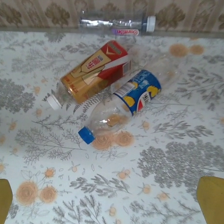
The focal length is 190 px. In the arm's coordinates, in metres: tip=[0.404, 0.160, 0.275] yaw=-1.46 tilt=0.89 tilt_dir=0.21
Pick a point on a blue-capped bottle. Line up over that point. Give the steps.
Blue-capped bottle: pixel (124, 103)
Going straight down, the gripper lands at: (122, 198)
Gap right in the picture ≈ 0.016 m
Gap up in the picture ≈ 0.152 m
Picture right, in the arm's axes = (cos(yaw), sin(yaw)) = (cos(-1.46), sin(-1.46)) = (0.111, -0.994)
Picture up, in the arm's axes = (-sin(yaw), cos(yaw)) = (0.994, 0.111)
Move = gap right × picture right + gap up × picture up = 0.016 × (0.111, -0.994) + 0.152 × (0.994, 0.111) = (0.153, 0.001) m
New position = tip + move = (0.404, 0.160) + (0.153, 0.001) = (0.557, 0.161) m
Length of the move = √(0.153² + 0.001²) = 0.153 m
Lined up before the move (within 0.02 m)? 0.153 ≥ 0.02, so no
